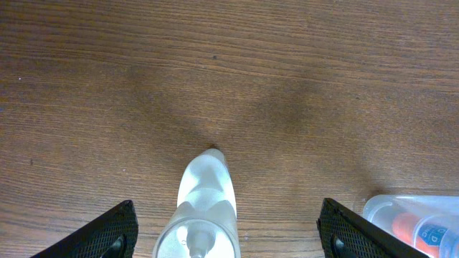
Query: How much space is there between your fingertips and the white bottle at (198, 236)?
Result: About 2.0 centimeters.
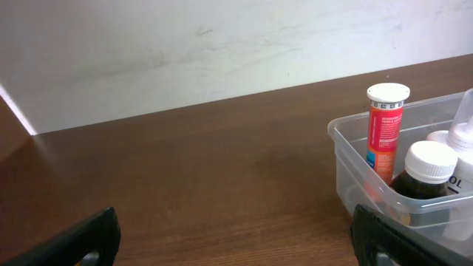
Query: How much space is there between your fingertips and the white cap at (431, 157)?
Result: About 16.6 centimeters.
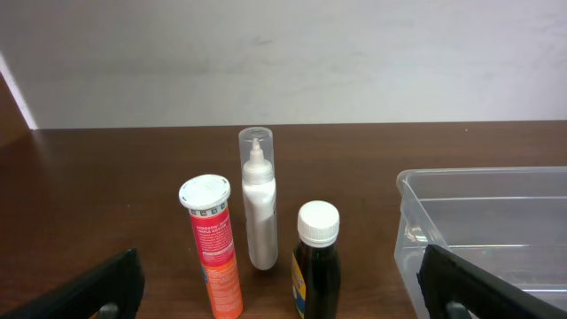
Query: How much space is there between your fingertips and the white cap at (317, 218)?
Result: About 10.8 centimeters.
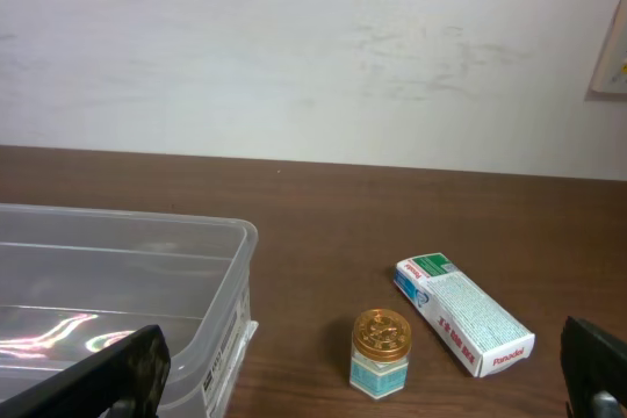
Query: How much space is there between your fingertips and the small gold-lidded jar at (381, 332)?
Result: About 16.5 centimeters.
